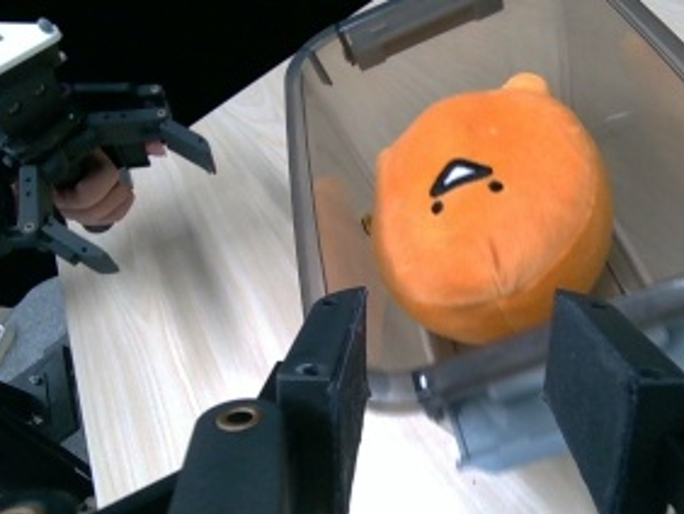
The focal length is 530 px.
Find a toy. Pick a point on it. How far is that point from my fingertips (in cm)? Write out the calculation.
Where the fingertips would meet: pixel (449, 330), depth ≈ 11.2 cm
Toy: pixel (491, 212), depth ≈ 21.8 cm
Forward = object depth - fingertip depth = 21.8 - 11.2 = 10.6 cm
Right of the fingertips ≈ 2.6 cm
Down from the fingertips ≈ -4.1 cm
Distance = √(forward² + right² + down²) = √(10.6² + 2.6² + (-4.1)²) = 11.7 cm
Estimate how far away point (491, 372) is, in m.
0.155
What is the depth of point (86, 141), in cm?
34.6
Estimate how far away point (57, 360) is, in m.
1.467
